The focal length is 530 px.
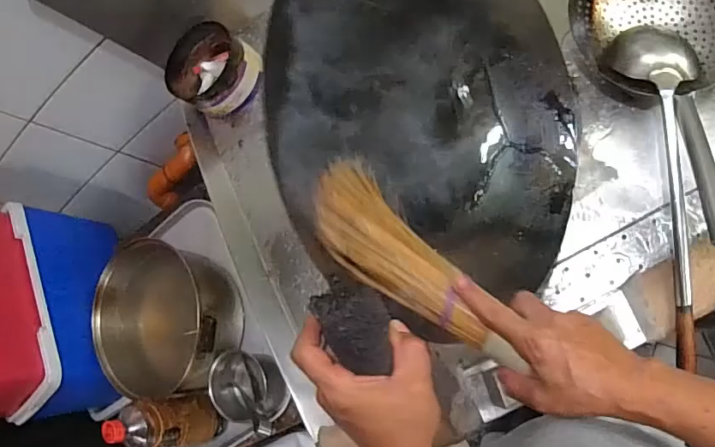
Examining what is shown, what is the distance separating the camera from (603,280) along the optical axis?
2.237 feet

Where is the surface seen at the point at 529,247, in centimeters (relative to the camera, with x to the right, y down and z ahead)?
(20.9, 2.7, 61.8)

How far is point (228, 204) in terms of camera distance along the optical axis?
901 millimetres

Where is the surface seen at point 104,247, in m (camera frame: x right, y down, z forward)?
(-0.618, 0.037, 1.174)

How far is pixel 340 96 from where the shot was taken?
50.6cm

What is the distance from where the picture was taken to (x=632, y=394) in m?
0.35

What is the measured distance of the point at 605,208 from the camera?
695 mm

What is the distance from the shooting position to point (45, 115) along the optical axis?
109.7cm

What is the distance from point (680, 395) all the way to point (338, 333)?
0.878ft

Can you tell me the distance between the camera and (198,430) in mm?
817

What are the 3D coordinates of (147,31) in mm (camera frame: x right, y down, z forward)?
(-404, -370, 895)

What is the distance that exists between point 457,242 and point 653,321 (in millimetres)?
287

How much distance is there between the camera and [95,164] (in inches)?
48.69

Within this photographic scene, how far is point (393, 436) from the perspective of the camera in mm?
364
